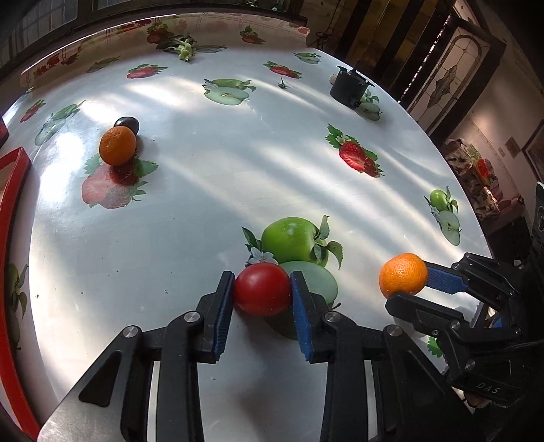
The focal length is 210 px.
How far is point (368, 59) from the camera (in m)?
0.887
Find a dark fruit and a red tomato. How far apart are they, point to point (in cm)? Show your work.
Dark fruit: pixel (129, 121), depth ≈ 15.4 cm
Red tomato: pixel (263, 284), depth ≈ 10.5 cm
Difference across the image ≈ 18.0 cm
Depth difference = 15.4 - 10.5 = 4.9 cm
Total distance = √(difference across the image² + depth difference²) = √(18.0² + 4.9²) = 18.7 cm
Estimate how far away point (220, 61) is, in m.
0.310
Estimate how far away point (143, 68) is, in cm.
26.0
